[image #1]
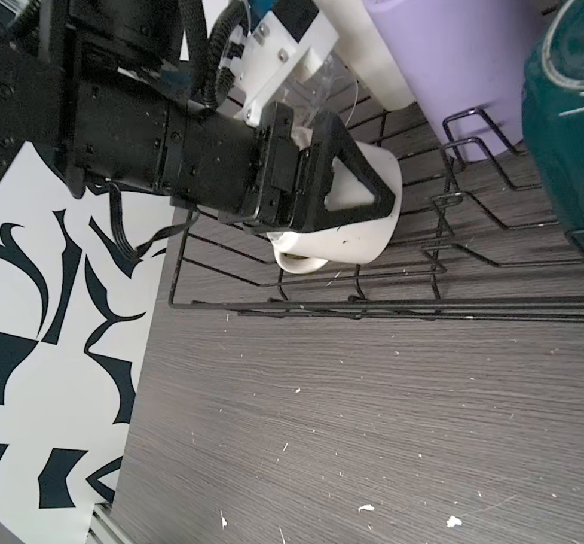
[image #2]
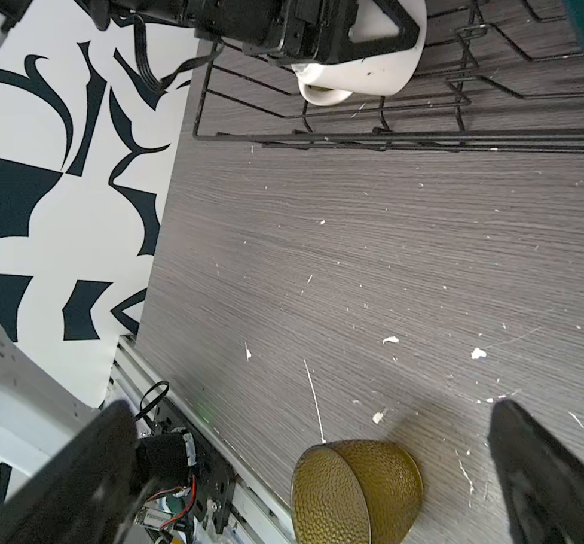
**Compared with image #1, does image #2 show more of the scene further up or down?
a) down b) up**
a)

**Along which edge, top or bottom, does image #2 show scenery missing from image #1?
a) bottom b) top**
a)

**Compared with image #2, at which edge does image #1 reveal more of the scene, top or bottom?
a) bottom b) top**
b)

